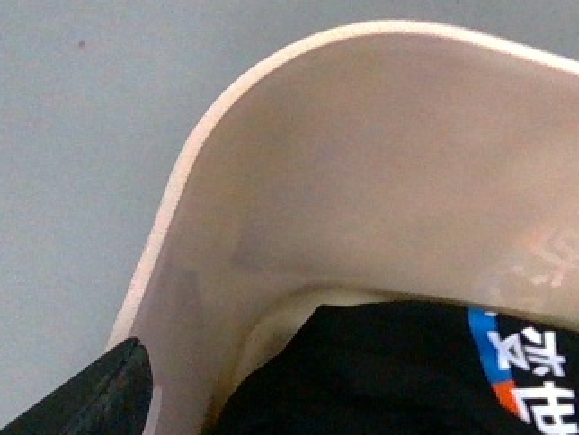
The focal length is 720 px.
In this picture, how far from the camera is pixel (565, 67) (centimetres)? 15.1 cm
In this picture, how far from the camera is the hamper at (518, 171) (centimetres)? 19.6 cm
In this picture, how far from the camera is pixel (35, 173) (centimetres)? 39.4 cm
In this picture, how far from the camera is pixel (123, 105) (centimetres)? 41.0 cm
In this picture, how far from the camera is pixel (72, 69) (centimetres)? 41.6 cm
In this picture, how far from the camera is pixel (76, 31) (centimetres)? 42.4 cm
